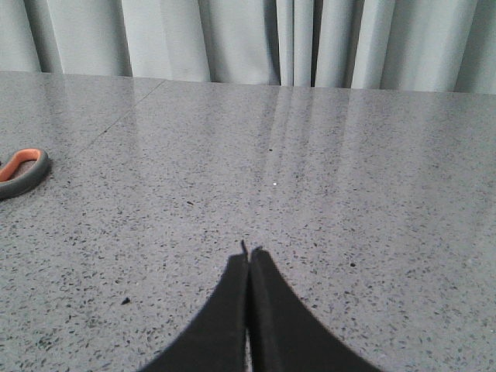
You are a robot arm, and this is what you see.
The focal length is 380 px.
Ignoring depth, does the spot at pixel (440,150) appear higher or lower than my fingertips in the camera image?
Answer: Higher.
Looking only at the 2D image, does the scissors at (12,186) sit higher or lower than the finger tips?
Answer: Higher.
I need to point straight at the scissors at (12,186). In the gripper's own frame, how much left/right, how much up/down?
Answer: 17.9cm to the left and 3.7cm down.
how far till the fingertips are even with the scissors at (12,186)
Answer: About 17.4cm.
